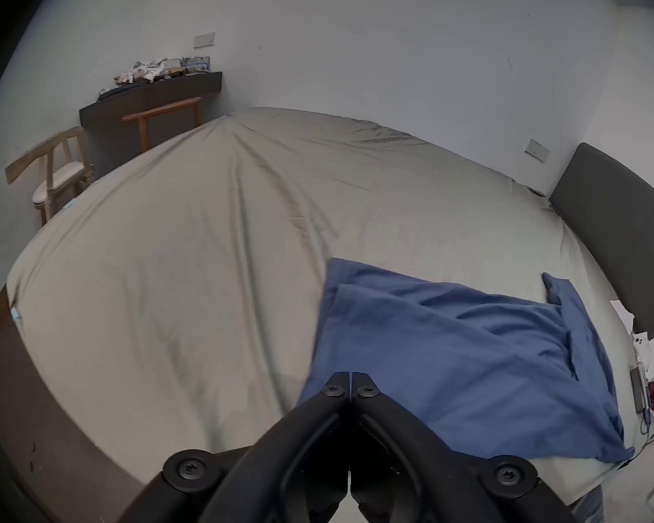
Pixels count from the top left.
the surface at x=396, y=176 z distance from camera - 62.8 cm
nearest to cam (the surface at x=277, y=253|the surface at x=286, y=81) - the surface at x=277, y=253
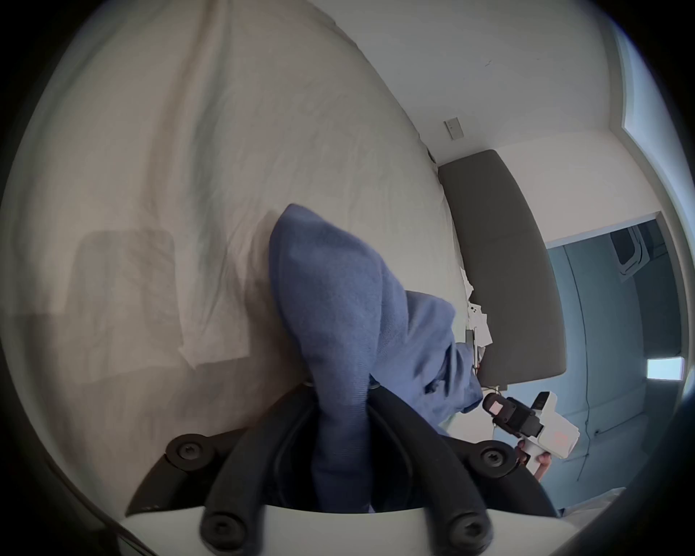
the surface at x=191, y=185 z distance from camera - 6.8 cm
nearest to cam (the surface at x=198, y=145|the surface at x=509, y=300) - the surface at x=198, y=145
